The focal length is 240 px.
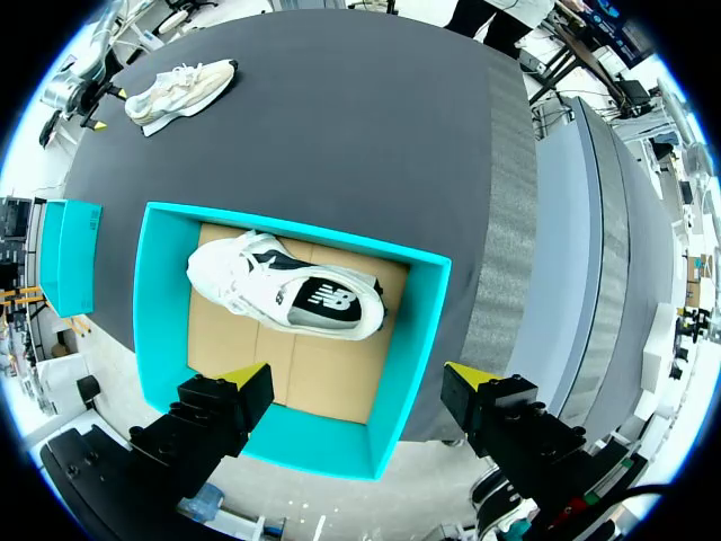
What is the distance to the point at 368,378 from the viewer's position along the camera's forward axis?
361 millimetres

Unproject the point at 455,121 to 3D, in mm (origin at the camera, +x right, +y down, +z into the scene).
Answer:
(181, -289, 349)

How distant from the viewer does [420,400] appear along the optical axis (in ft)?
1.211

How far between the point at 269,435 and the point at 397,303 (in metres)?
0.281

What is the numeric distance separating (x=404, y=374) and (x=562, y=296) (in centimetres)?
61.5

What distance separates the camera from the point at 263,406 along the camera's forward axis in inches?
3.42

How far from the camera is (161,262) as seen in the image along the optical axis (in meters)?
0.257

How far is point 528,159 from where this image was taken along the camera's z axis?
14.12 inches

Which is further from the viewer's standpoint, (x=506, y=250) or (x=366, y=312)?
(x=506, y=250)

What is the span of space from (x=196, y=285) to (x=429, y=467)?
67.76 inches

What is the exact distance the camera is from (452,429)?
376 millimetres

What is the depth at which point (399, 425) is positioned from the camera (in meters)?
0.227

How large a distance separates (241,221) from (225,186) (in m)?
0.195

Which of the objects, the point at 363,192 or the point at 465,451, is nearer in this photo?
the point at 363,192

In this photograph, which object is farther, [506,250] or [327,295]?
[506,250]

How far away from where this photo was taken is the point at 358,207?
351 millimetres

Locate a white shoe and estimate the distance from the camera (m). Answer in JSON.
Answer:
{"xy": [286, 295], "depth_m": 0.235}

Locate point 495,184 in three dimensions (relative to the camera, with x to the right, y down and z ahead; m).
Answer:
(0.246, -0.166, 0.357)
